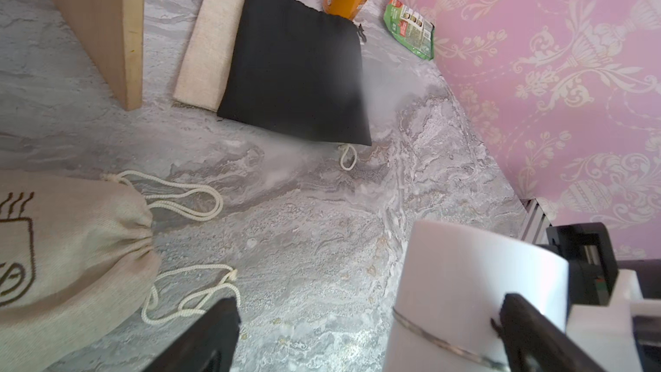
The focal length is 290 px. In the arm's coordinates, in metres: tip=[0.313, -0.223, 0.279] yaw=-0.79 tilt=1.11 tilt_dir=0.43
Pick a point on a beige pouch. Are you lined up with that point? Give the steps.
Beige pouch: at (27, 262)
Where the gripper would land if lowered vertically: (213, 321)
Error right in the image ≈ -0.130 m
Error up in the image ≈ 0.028 m
Image right, in the arm's axes = (cos(yaw), sin(yaw)) = (cos(-0.79), sin(-0.79)) = (0.704, -0.710)
Image up, in the arm's axes = (-sin(yaw), cos(yaw)) = (0.710, 0.704)
Move = error right × image right + error up × image up = -0.130 × (0.704, -0.710) + 0.028 × (0.710, 0.704) = (-0.072, 0.112) m
Goal = tip + move = (0.313, -0.223) + (-0.072, 0.112) = (0.241, -0.111) m
Distance to move = √((-0.072)² + 0.112²) = 0.133 m
Lined up (within 0.02 m)? 0.133 ≥ 0.02, so no
